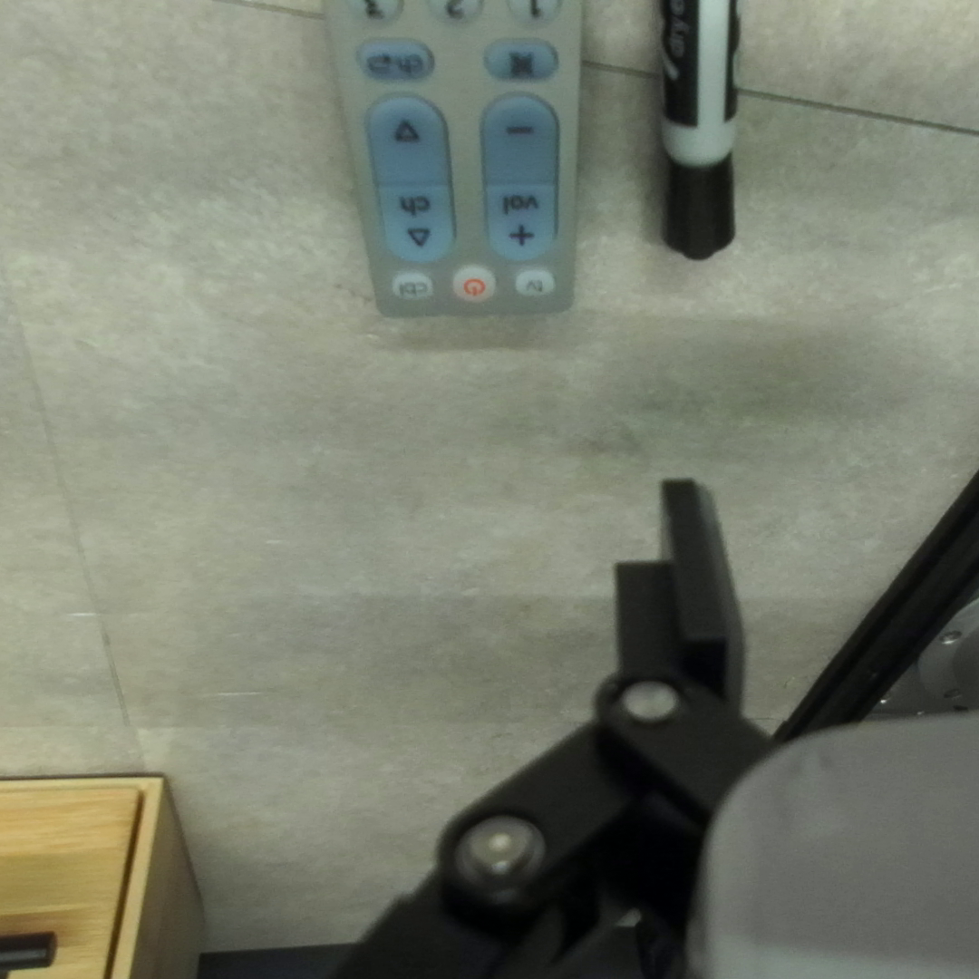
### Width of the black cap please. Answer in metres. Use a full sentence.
To grasp the black cap, the gripper must open about 0.016 m.

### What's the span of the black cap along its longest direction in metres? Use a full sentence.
Measured along its longest side, the black cap is about 0.022 m.

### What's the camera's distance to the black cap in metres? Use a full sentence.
Measured from the camera, the black cap is 0.221 m away.

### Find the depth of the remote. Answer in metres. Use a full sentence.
From the lens, the remote is about 0.186 m away.

